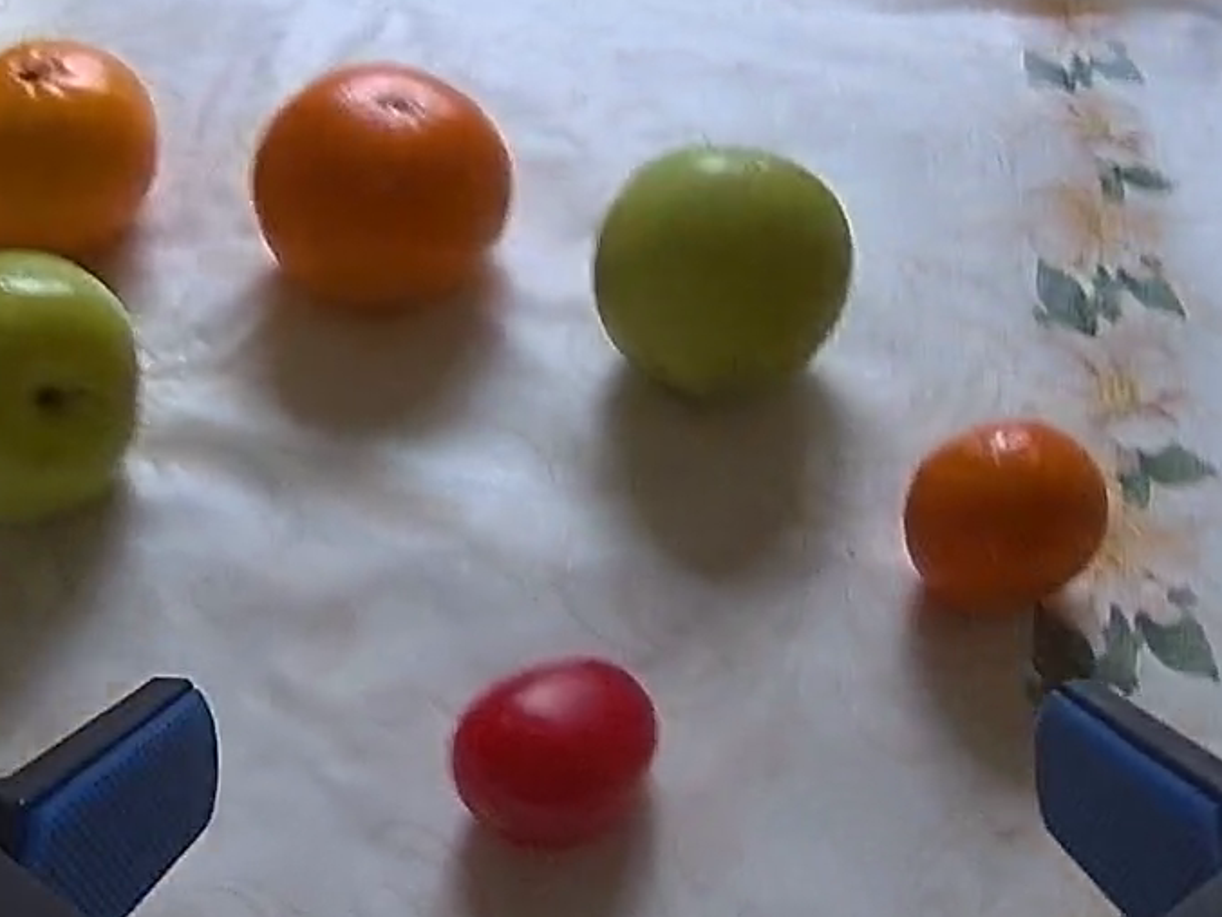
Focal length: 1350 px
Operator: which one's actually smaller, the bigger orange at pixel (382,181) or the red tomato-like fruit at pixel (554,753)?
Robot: red tomato-like fruit
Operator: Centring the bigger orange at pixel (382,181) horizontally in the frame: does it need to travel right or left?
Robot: right
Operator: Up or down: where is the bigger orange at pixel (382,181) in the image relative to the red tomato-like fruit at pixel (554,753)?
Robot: up
